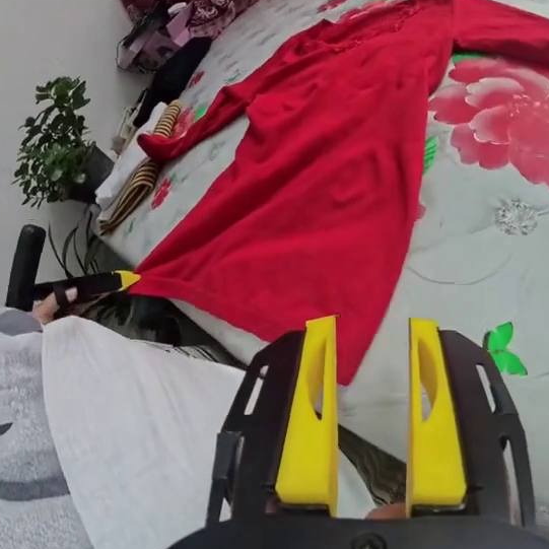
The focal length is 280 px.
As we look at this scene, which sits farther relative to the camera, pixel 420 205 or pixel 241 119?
pixel 241 119

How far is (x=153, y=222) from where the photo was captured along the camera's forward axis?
0.566 metres

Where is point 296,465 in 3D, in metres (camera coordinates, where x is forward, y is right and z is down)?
(0.059, 0.003, 0.046)

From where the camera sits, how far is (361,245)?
23.4cm

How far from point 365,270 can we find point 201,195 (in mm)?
329

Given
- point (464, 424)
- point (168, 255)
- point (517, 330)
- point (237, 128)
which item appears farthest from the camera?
point (237, 128)

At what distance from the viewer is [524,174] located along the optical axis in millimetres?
155

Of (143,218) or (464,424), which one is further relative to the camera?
(143,218)

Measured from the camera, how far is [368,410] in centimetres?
18.6

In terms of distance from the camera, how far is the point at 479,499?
0.037 m

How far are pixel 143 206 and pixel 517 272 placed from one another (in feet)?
2.314

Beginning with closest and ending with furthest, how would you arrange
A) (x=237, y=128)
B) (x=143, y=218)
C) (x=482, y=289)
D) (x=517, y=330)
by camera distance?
(x=517, y=330), (x=482, y=289), (x=237, y=128), (x=143, y=218)

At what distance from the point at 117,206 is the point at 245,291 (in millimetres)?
586

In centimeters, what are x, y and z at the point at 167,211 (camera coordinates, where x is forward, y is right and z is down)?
(53.3, -20.2, -12.0)

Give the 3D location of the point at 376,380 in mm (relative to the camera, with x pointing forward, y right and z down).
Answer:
(189, 74, 77)

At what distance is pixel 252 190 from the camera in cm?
33.8

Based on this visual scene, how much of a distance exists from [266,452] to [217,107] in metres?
0.596

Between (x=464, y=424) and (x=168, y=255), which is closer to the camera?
(x=464, y=424)

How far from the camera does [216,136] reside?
50.7 centimetres

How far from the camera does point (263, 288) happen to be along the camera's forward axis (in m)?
0.287

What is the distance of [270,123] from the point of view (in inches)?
14.60

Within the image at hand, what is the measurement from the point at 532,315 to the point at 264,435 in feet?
0.578

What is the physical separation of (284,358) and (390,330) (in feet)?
0.422
